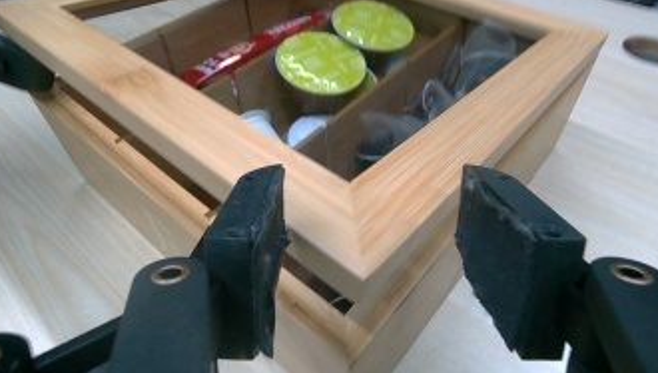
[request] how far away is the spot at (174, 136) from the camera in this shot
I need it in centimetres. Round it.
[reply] 14
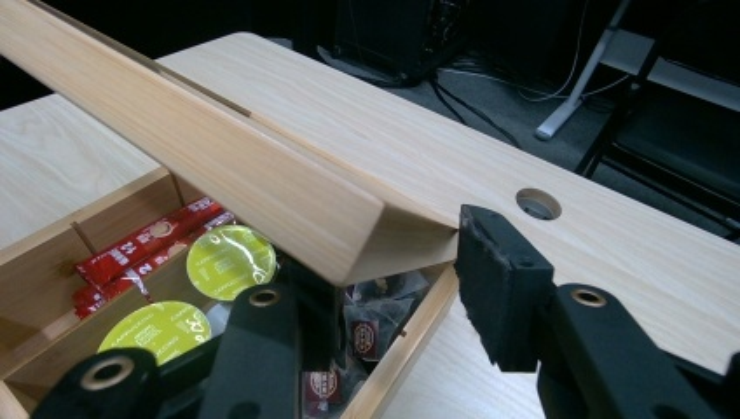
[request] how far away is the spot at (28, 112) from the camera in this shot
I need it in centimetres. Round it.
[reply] 43
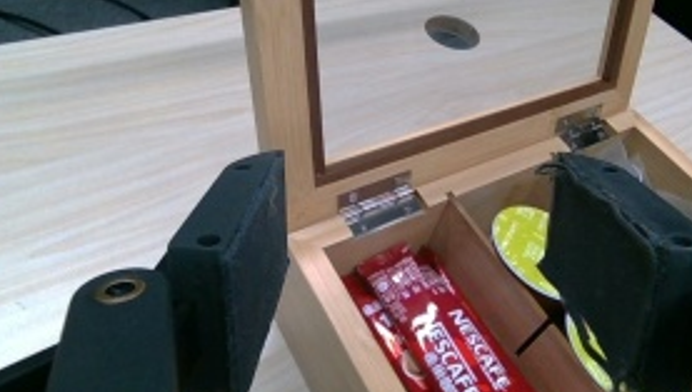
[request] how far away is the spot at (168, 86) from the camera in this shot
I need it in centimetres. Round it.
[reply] 37
